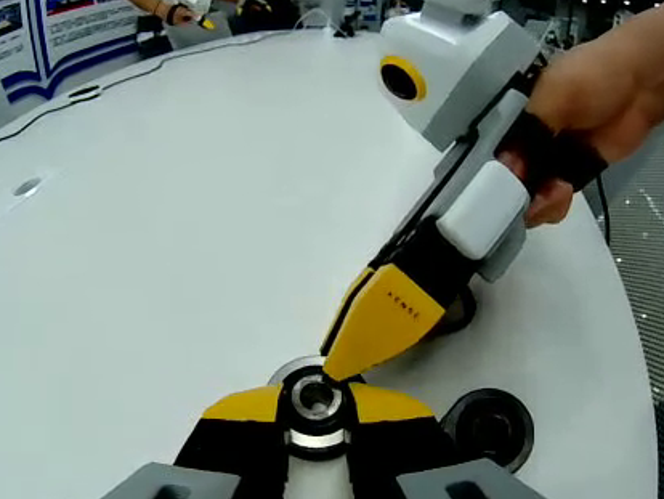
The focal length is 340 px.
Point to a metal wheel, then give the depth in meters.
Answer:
(315, 401), 0.127 meters

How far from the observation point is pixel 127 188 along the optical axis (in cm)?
27.1

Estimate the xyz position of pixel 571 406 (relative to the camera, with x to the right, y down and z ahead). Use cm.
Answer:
(12.5, 8.3, 13.0)

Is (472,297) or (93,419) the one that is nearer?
(93,419)

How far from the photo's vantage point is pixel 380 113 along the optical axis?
1.380 ft

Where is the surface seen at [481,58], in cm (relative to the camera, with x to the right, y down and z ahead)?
(6.4, -7.7, 11.5)

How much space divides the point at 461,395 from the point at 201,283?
155 millimetres

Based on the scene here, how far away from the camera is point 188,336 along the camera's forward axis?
16.3 cm

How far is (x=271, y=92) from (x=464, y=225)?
0.48 metres

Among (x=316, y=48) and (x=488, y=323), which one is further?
(x=316, y=48)

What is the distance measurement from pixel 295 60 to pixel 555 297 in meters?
0.76

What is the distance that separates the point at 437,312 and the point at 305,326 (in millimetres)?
77

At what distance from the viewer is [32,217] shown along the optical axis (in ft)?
0.78

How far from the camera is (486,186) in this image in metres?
0.11

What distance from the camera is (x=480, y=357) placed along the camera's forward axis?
6.21 inches

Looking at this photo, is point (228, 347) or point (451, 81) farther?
point (228, 347)

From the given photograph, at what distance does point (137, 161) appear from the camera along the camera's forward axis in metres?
0.31

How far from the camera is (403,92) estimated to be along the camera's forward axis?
0.511 feet
